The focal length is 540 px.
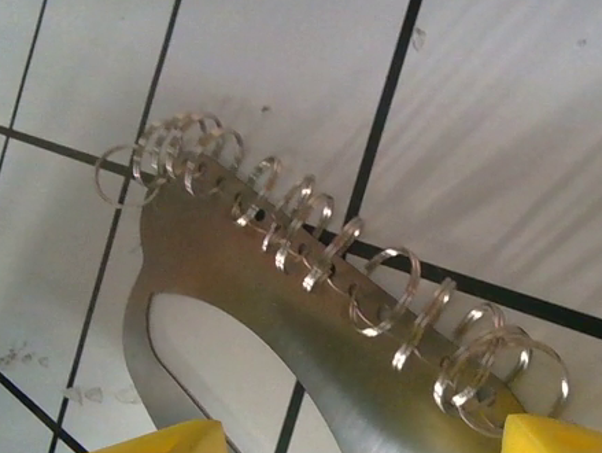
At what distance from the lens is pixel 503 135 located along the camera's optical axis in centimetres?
12.1

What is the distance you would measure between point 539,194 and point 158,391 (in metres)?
0.132

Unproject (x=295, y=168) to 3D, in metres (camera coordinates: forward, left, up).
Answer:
(0.157, 0.001, 0.017)

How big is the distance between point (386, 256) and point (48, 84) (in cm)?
19.2

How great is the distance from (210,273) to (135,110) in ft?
0.255

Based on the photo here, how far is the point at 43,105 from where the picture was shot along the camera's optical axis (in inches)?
9.96

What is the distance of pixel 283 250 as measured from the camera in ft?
0.502

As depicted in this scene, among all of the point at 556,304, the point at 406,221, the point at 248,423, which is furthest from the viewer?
the point at 248,423

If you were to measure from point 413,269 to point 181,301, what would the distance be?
0.271 ft

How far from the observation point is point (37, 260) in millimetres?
236

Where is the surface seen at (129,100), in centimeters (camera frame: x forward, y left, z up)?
(21.3, 6.4, 4.7)

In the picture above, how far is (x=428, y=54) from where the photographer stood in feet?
0.447

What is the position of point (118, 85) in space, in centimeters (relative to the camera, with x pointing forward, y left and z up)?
(21.9, 7.0, 5.4)

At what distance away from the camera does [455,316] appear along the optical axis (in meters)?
0.121

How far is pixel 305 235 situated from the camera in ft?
0.491

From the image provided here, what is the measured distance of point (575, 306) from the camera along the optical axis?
105 mm

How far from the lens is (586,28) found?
11.3 cm

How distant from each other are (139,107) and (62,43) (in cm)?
7.2

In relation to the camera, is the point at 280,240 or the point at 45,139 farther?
the point at 45,139

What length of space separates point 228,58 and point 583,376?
0.464ft

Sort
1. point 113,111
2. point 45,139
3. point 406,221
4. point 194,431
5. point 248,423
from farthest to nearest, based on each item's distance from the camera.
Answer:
point 45,139, point 113,111, point 248,423, point 406,221, point 194,431

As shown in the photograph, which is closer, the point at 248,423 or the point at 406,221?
the point at 406,221
